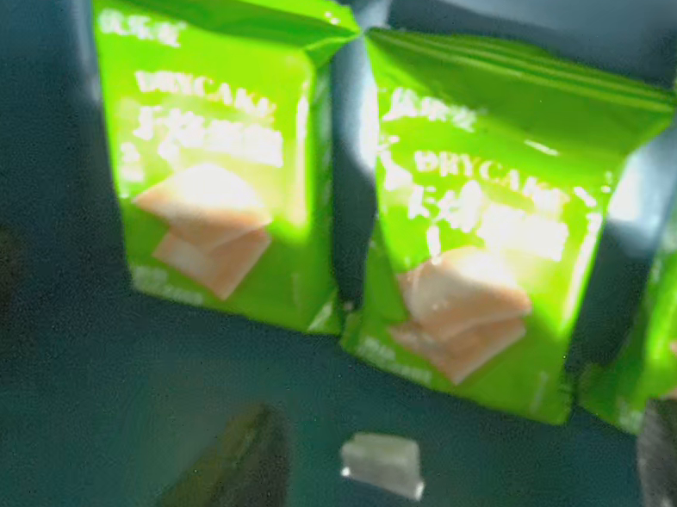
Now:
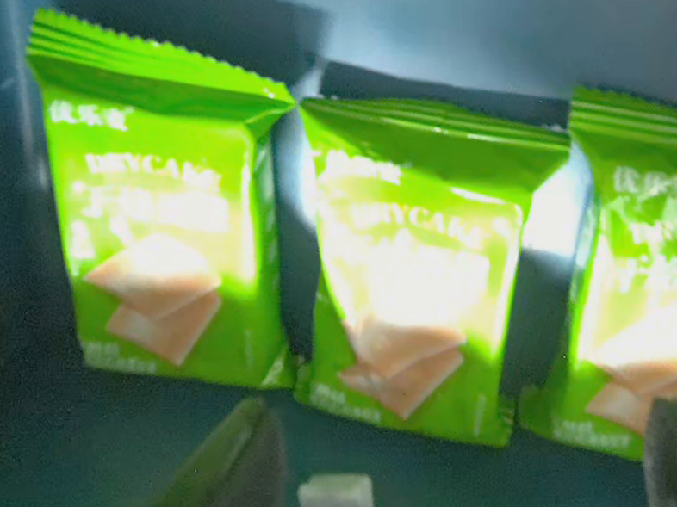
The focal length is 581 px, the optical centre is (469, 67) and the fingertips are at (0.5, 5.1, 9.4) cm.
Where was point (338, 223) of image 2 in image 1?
[399, 169]
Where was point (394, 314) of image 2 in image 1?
[454, 273]
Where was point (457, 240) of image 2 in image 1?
[532, 200]
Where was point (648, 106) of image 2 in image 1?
out of view
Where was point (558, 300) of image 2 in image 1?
[637, 278]
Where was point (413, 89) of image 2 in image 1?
[495, 27]
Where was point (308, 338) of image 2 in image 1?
[359, 288]
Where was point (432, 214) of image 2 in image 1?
[507, 170]
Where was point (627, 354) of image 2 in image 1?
out of view
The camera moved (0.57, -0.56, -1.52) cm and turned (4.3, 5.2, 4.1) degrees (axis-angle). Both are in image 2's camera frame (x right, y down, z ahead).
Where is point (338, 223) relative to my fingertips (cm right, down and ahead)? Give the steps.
Same point in image 1: (399, 169)
Lens distortion: small, but non-square pixels can throw off triangulation
Estimated depth ≈ 10.9 cm
Right of the camera ≈ -2.5 cm
Down from the camera ≈ 2.7 cm
Offset = (right, down, depth) - fingertips = (-2.5, 2.7, 10.9) - (0.5, 5.1, 9.4) = (-3.0, -2.4, 1.5) cm
Between the fingers? no
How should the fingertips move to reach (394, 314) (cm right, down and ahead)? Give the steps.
Same point in image 1: (454, 273)
Lens distortion: small
With the camera's turn undone = (454, 273) rotated by (-4.3, -5.2, -4.1) degrees = (417, 327)
Disparity in x = 417 - 394 = 23 px
Pixels from centre = 417 - 469 = -52 px
Depth = (focal length * move right - pixels from centre * move ahead) / disparity = (581 * 0.57 - (-52) * (-1.52)) / 23 = (331.17 - 79.04) / 23 = 252.13 / 23 = 11.0 cm
Right of the camera ≈ -1.4 cm
Down from the camera ≈ 4.4 cm
Offset = (right, down, depth) - fingertips = (-1.4, 4.4, 11.0) - (0.5, 5.1, 9.4) = (-1.9, -0.7, 1.6) cm
Between the fingers? no
